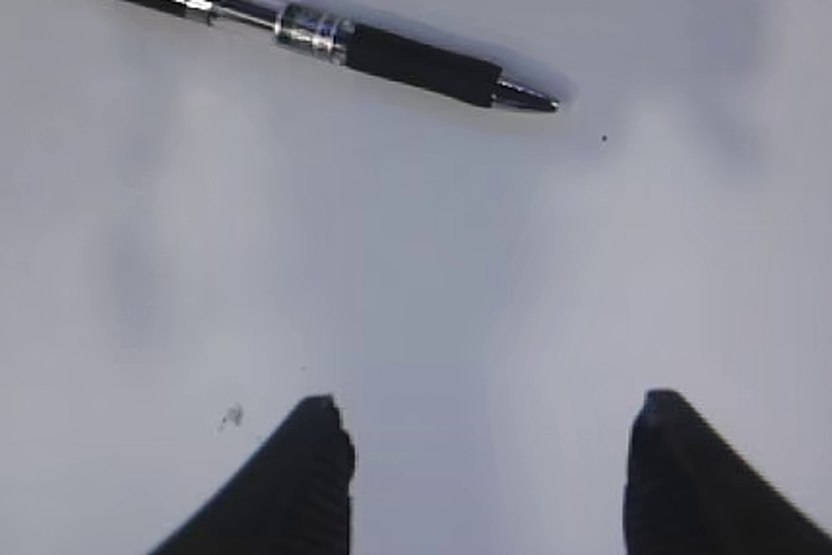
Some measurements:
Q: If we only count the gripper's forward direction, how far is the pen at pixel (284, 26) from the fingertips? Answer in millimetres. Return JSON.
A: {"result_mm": 138}
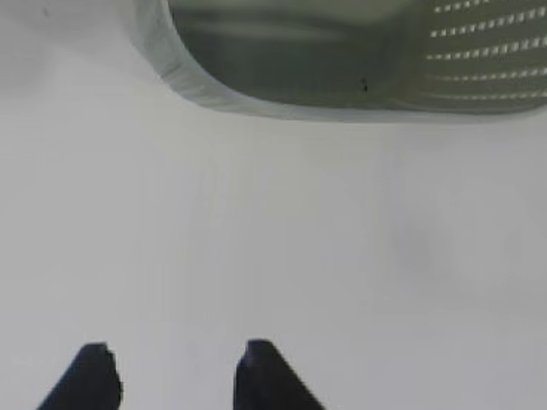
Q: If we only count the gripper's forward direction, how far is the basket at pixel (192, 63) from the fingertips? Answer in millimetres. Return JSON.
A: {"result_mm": 110}
